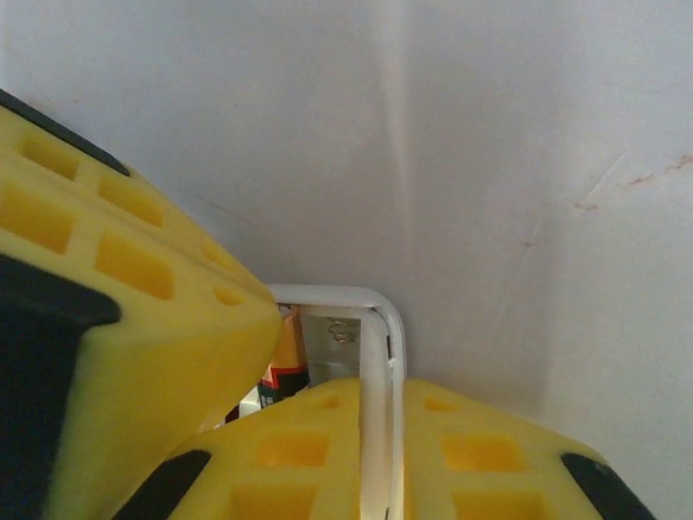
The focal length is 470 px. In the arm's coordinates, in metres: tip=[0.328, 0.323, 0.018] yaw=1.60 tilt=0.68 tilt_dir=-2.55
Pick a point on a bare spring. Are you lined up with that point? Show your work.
Bare spring: pixel (344, 333)
Going straight down, the gripper lands at: (384, 401)
Offset right in the image ≈ -0.007 m
Offset up in the image ≈ 0.014 m
Image right, in the arm's axes = (cos(yaw), sin(yaw)) = (cos(1.60), sin(1.60)) = (-0.029, 1.000)
Image up, in the arm's axes = (-sin(yaw), cos(yaw)) = (-1.000, -0.029)
Move = offset right × image right + offset up × image up = -0.007 × (-0.029, 1.000) + 0.014 × (-1.000, -0.029) = (-0.014, -0.007) m
Target = tip + move = (0.328, 0.323) + (-0.014, -0.007) = (0.314, 0.316) m
Distance to move = √((-0.014)² + (-0.007)²) = 0.016 m
Lined up (within 0.02 m)? 0.016 < 0.02, so yes
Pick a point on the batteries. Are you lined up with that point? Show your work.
Batteries: pixel (285, 363)
Going straight down, the gripper lands at: (384, 401)
Offset right in the image ≈ -0.015 m
Offset up in the image ≈ 0.009 m
Image right, in the arm's axes = (cos(yaw), sin(yaw)) = (cos(1.60), sin(1.60)) = (-0.029, 1.000)
Image up, in the arm's axes = (-sin(yaw), cos(yaw)) = (-1.000, -0.029)
Move = offset right × image right + offset up × image up = -0.015 × (-0.029, 1.000) + 0.009 × (-1.000, -0.029) = (-0.009, -0.015) m
Target = tip + move = (0.328, 0.323) + (-0.009, -0.015) = (0.319, 0.308) m
Distance to move = √((-0.009)² + (-0.015)²) = 0.017 m
Lined up (within 0.02 m)? 0.017 < 0.02, so yes
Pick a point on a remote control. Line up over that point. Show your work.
Remote control: pixel (377, 318)
Going straight down, the gripper lands at: (384, 401)
Offset right in the image ≈ 0.002 m
Offset up in the image ≈ 0.018 m
Image right, in the arm's axes = (cos(yaw), sin(yaw)) = (cos(1.60), sin(1.60)) = (-0.029, 1.000)
Image up, in the arm's axes = (-sin(yaw), cos(yaw)) = (-1.000, -0.029)
Move = offset right × image right + offset up × image up = 0.002 × (-0.029, 1.000) + 0.018 × (-1.000, -0.029) = (-0.018, 0.001) m
Target = tip + move = (0.328, 0.323) + (-0.018, 0.001) = (0.310, 0.324) m
Distance to move = √((-0.018)² + 0.001²) = 0.018 m
Lined up before moving (within 0.02 m)? 0.018 < 0.02, so yes
